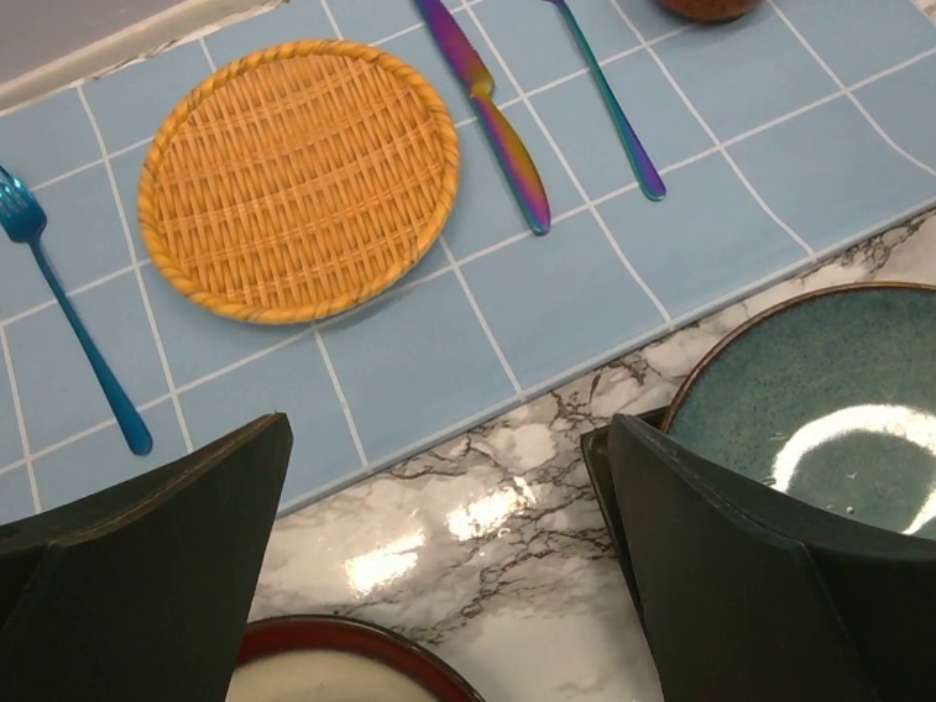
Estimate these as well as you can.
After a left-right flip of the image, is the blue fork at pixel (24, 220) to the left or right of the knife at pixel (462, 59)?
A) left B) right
B
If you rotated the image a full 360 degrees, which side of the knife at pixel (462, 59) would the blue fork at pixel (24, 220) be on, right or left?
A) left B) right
A
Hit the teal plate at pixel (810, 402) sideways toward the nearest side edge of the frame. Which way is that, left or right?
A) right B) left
A
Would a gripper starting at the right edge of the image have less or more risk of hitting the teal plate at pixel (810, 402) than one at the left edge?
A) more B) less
A
